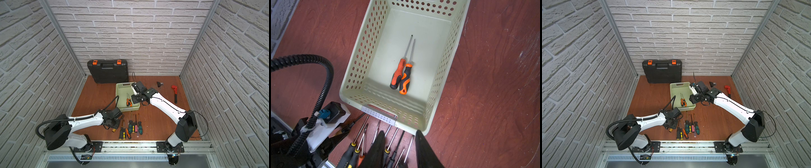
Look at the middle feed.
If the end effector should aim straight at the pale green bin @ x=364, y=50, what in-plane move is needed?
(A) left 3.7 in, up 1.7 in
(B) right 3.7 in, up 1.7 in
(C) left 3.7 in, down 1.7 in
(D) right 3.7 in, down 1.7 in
(A)
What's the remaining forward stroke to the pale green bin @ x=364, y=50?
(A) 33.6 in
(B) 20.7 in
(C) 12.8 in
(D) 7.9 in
(D)
